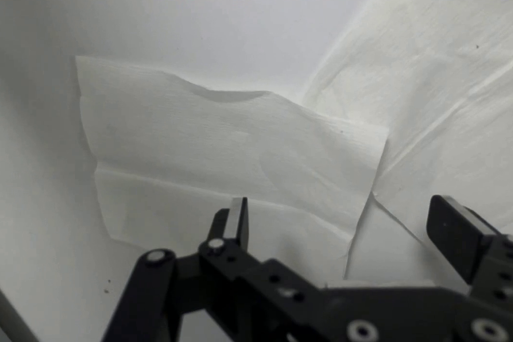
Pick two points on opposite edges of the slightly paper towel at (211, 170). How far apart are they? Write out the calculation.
Actual span ~ 20.0 cm
Edge pixels: (89, 145), (364, 202)
Span in the image = sqrt((364 - 89)**2 + (202 - 145)**2) = 281 px
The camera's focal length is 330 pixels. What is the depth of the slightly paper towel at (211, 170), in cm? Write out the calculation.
Distance from the camera = focal length * actual span / span in the image = 330 * 20.0 / 281 = 23.5 cm
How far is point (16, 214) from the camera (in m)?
0.301
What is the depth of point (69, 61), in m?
0.215
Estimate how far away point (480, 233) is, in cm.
11.9
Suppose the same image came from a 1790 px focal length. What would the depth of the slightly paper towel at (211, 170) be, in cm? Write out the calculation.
Distance from the camera = focal length * actual span / span in the image = 1790 * 20.0 / 281 = 127.4 cm
